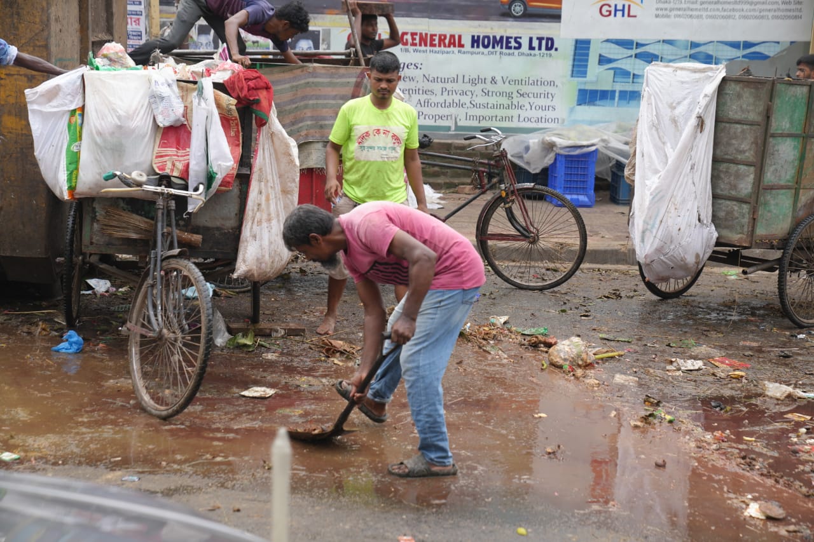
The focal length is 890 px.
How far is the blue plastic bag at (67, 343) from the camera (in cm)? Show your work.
Edges: (51, 348), (82, 348)
Real span ≈ 19.2 cm
Span in the image = 82 - 51 = 31 px
Distance = focal length · real span / span in the image = 890 · 19.2 / 31 = 551.2 cm
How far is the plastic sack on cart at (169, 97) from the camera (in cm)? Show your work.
Edges: (157, 68), (174, 126)
Real span ≈ 34.1 cm
Span in the image = √((174 - 157)² + (126 - 68)²) = 60 px
Distance = focal length · real span / span in the image = 890 · 34.1 / 60 = 505.8 cm
